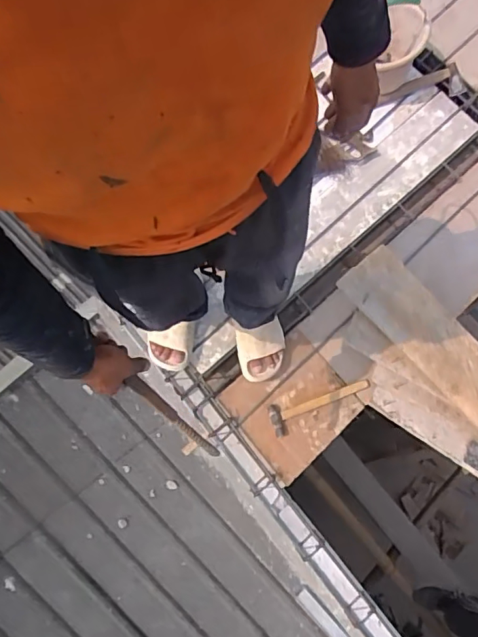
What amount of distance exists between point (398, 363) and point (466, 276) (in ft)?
1.298

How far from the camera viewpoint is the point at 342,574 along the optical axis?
138.5 cm

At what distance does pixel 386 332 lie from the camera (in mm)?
1320

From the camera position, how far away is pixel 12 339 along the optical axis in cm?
52.3

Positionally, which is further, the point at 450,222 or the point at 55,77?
the point at 450,222

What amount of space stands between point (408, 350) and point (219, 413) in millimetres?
531

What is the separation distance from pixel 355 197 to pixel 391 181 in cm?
13.0

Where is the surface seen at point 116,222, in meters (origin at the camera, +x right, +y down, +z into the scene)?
(-0.110, -0.087, 0.458)

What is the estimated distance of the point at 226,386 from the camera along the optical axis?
4.662ft

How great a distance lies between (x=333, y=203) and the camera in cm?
154.7

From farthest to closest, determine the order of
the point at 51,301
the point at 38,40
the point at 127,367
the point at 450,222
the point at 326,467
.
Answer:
the point at 326,467 → the point at 450,222 → the point at 127,367 → the point at 51,301 → the point at 38,40

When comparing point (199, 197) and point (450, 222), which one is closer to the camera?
point (199, 197)

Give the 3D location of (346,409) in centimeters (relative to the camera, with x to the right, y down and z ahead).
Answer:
(29.7, 25.3, 141.4)

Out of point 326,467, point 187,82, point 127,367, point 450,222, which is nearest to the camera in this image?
point 187,82

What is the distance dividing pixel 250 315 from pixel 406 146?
805 mm

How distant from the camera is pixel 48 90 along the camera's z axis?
227mm

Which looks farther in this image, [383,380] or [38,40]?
[383,380]

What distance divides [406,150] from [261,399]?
2.987 ft

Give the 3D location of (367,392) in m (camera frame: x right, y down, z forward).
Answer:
(0.354, 0.205, 1.411)

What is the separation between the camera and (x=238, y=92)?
0.304 meters

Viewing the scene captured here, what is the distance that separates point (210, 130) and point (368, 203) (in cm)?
131.8

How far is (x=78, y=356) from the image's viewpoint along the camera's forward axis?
591mm

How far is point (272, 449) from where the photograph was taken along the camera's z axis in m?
1.364
